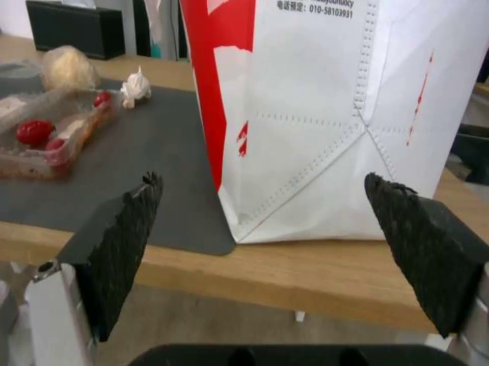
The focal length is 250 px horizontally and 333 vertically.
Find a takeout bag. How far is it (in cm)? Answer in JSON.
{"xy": [331, 116], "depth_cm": 20.3}
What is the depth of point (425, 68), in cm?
19.8
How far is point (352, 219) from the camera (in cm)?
23.3
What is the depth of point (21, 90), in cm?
47.0
